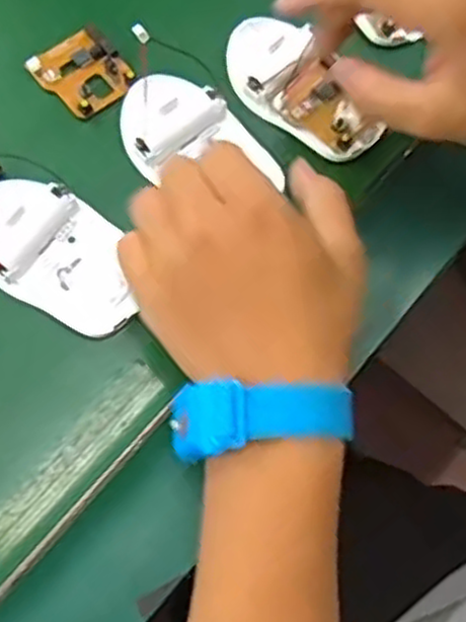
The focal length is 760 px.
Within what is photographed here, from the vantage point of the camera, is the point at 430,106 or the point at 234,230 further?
the point at 430,106

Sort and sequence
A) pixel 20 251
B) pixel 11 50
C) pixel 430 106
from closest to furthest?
pixel 430 106, pixel 20 251, pixel 11 50

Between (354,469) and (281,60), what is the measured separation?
31.7 centimetres

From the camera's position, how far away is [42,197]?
371 mm

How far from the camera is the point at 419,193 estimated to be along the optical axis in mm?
400

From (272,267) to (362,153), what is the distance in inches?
5.28

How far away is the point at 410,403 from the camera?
112.1cm

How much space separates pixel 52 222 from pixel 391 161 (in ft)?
0.58

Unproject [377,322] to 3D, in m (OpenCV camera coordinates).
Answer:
(0.071, 0.005, 0.380)

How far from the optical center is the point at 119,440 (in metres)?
0.35

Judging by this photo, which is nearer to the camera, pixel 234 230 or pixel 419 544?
pixel 234 230

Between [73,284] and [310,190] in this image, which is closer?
[310,190]

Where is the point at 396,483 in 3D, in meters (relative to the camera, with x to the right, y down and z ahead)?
(0.120, 0.126, 0.573)

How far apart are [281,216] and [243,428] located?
8.3 centimetres

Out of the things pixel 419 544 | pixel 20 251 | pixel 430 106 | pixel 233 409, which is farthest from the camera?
pixel 419 544

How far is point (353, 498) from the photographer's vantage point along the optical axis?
57.3 centimetres

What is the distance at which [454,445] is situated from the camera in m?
1.11

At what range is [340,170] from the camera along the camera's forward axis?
1.310ft

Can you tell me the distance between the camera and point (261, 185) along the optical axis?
306 millimetres

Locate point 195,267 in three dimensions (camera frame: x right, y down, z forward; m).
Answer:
(-0.015, -0.017, 0.298)

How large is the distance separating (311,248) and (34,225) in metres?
0.14

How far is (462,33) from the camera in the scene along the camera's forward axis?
0.31 m

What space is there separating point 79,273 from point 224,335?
10.7 centimetres
